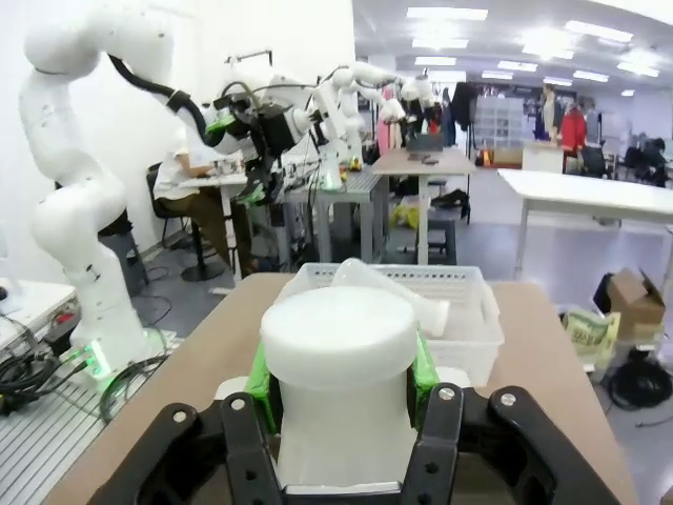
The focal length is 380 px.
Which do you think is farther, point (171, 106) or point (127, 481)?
point (171, 106)

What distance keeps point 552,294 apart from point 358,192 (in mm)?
1541

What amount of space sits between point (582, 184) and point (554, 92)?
488.7 centimetres

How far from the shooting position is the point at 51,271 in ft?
7.486

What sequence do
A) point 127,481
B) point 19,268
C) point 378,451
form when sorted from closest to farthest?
point 127,481 → point 378,451 → point 19,268

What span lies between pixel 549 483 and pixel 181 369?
517 millimetres

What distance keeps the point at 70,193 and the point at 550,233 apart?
13.196 ft

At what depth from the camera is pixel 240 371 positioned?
0.489m

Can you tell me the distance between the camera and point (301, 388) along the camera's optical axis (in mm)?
109

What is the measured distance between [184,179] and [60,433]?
90.77 inches

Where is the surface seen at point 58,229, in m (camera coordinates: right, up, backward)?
(-0.478, 0.055, -0.528)

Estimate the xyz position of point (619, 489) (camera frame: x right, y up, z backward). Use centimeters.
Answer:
(27.8, -22.4, -24.9)

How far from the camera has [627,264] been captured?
8.863 ft

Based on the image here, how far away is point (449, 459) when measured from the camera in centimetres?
7.6

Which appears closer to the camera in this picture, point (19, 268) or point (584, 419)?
point (584, 419)

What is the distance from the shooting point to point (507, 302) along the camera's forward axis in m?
0.619

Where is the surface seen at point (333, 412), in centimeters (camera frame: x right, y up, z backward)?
(-0.1, -4.5, -10.8)

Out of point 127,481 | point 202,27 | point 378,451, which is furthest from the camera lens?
point 202,27

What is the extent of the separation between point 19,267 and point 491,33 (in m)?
6.611

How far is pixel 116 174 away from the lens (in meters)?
2.980

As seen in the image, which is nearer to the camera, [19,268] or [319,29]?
[19,268]

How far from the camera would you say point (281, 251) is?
98.78 inches

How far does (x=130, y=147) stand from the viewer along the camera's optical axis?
10.211 feet
